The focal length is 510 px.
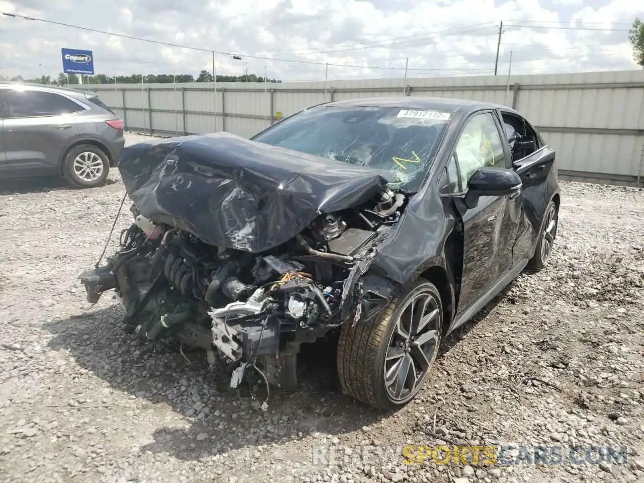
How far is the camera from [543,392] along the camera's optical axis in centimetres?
315

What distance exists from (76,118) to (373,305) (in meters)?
8.09

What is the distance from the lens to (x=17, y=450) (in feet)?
8.13

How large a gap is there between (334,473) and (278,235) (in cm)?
119

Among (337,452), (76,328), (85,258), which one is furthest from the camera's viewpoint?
(85,258)

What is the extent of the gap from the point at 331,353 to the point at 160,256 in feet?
3.88

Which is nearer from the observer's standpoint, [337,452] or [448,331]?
[337,452]

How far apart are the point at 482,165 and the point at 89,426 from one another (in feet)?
9.74

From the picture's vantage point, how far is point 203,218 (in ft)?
9.16

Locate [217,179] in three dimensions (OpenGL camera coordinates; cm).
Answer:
(-60, 35, -293)

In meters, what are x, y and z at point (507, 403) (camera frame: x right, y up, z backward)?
(1.11, -0.97, -3.03)

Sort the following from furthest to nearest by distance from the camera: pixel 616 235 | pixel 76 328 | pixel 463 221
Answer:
1. pixel 616 235
2. pixel 76 328
3. pixel 463 221

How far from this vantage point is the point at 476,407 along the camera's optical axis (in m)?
2.99

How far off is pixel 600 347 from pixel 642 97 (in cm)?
958

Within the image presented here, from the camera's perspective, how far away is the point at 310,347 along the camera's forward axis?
2705mm

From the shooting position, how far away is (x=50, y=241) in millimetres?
5797

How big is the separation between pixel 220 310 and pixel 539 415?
6.33ft

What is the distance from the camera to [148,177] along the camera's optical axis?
3287mm

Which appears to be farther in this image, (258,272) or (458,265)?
(458,265)

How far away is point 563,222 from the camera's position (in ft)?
24.4

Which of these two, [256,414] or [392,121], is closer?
[256,414]

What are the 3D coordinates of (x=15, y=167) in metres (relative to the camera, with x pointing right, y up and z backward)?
(-4.97, 1.20, -8.26)

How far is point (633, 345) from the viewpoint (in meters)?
3.75
